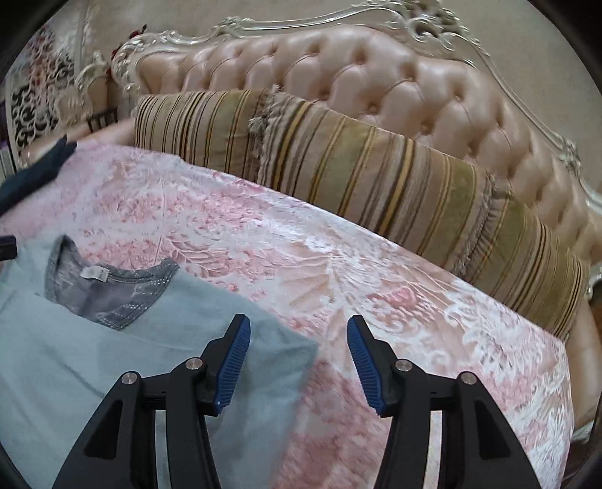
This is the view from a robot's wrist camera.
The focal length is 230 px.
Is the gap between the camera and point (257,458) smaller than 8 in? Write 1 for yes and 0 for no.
1
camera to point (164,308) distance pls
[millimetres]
It's 129 mm away.
